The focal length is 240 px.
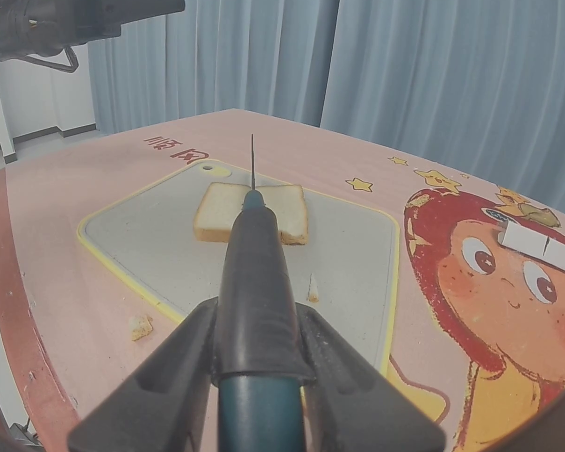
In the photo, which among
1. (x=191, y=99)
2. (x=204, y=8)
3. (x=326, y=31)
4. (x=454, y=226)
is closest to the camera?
(x=454, y=226)

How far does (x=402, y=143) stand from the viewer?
2.973ft

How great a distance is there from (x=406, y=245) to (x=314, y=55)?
0.926m

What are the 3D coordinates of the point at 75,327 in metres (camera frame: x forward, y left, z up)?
(0.115, 0.122, -0.068)

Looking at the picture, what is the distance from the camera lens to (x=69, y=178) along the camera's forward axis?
0.237 metres

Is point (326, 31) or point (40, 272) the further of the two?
point (326, 31)

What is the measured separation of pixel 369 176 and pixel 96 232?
1.115ft

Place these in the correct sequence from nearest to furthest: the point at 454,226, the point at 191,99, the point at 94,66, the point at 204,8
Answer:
the point at 454,226, the point at 204,8, the point at 191,99, the point at 94,66

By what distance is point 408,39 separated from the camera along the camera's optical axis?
67.5cm

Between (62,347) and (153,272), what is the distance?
0.077m

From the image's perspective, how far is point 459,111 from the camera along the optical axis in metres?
0.708

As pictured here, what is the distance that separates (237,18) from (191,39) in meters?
0.369

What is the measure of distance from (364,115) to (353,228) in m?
0.828

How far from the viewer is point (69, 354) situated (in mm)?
102

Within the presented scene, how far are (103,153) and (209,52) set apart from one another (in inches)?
47.54

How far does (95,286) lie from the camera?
14.1 cm

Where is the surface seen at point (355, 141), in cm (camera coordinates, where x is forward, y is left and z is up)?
(47.7, -15.4, 16.9)

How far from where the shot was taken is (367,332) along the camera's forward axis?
0.147m

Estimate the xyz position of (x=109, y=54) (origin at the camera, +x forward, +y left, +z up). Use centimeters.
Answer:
(164.1, 168.7, 162.1)

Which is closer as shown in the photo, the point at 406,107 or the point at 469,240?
the point at 469,240

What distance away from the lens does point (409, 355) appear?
137 millimetres

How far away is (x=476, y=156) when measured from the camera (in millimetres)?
737

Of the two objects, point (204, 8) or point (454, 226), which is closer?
point (454, 226)
